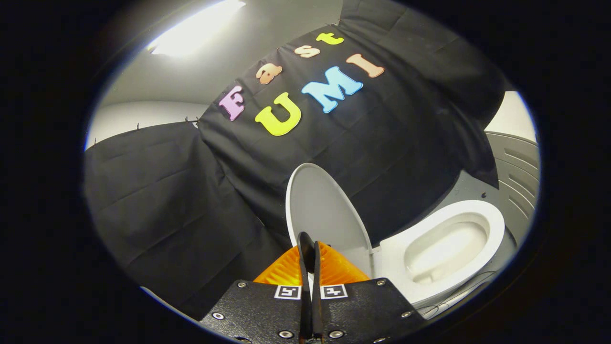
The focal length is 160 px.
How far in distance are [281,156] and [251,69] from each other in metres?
0.919

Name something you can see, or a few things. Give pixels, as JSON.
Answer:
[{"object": "bright ceiling light", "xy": [195, 30]}, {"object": "black cloth wall", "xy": [157, 205]}, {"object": "bowl", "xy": [444, 248]}, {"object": "toilet seat", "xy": [478, 215]}, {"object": "grey ribbed panel", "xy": [515, 167]}, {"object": "thin dark cable", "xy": [458, 291]}]

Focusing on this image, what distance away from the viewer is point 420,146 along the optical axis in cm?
83.8

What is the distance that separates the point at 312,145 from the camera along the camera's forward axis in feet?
3.143

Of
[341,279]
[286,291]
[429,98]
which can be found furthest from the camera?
[429,98]

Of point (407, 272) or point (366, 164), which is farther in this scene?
point (366, 164)

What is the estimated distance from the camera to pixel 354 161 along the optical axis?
3.071ft

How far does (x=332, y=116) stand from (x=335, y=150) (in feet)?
0.829

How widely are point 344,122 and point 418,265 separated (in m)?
0.924

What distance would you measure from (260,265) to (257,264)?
0.025 metres

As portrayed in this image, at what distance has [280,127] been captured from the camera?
3.166 ft

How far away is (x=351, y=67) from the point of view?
0.798m

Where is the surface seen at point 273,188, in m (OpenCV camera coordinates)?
(-0.256, 0.080, 1.048)

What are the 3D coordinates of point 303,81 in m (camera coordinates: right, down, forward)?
(-0.054, -0.760, 0.880)

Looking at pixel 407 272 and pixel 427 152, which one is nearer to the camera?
pixel 407 272

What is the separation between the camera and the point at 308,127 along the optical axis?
0.939m

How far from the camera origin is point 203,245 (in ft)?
2.260

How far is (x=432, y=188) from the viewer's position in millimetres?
869
